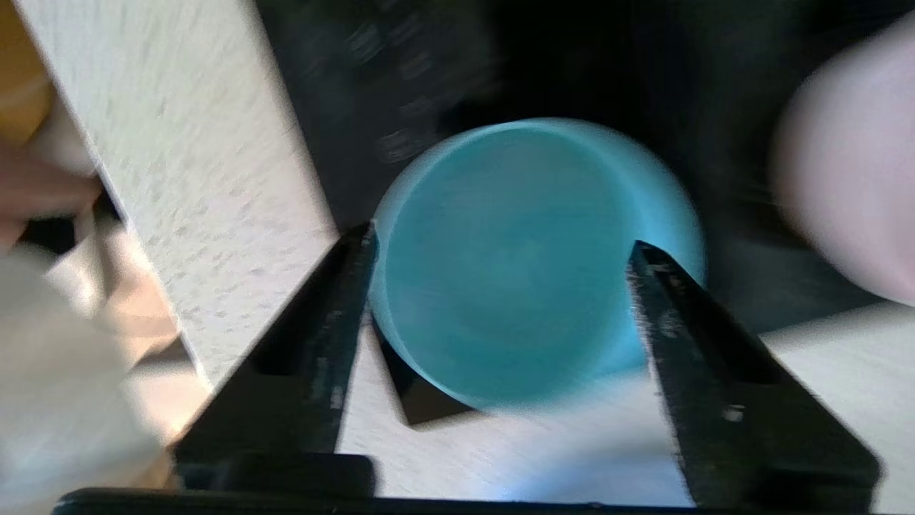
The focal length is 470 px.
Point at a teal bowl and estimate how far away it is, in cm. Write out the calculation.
Location: (519, 208)
Opposite edges: (375, 317), (686, 197)
Apparent size = √((686 - 375)² + (317 - 197)²) = 333 px
Physical size ≈ 17.8 cm
Depth = focal length · physical size / apparent size = 470 · 17.8 / 333 = 25.1 cm
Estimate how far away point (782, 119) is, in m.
0.231
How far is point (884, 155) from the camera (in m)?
0.213
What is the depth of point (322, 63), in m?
0.219
